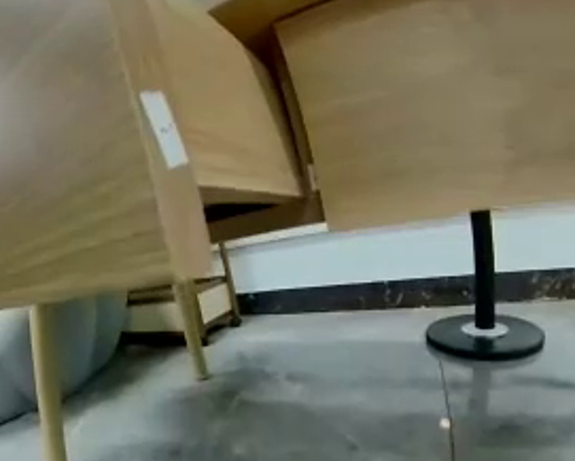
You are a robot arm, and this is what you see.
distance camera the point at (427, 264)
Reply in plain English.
44.5 inches or so.
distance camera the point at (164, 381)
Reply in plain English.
Roughly 27.1 inches from the viewpoint.
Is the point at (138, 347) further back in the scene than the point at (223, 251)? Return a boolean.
false
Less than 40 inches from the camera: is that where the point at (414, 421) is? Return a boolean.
true
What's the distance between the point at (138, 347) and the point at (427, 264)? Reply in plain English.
That's roughly 39.9 inches.
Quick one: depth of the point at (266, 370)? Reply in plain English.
I'd estimate 28.4 inches.
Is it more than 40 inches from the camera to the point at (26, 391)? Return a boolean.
false
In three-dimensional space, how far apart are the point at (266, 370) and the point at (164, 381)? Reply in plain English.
Estimated: 10.0 inches.
